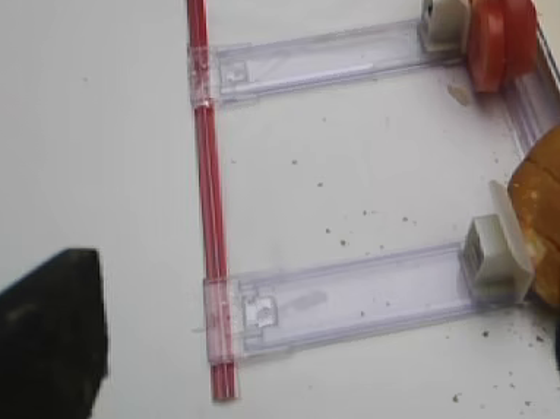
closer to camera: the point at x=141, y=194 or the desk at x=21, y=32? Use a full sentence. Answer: Of the point at x=141, y=194 and the desk at x=21, y=32, the camera is closer to the point at x=141, y=194.
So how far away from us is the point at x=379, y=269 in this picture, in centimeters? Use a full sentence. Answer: Along the camera's viewing axis, the point at x=379, y=269 is 34.3 cm out.
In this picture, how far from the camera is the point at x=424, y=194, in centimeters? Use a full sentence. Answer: The estimated depth of the point at x=424, y=194 from the camera is 35.7 cm.
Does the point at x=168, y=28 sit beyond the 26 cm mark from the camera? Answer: Yep
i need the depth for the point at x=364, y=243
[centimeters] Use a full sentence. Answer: Relative to the camera, the point at x=364, y=243 sits at a depth of 35.0 cm.
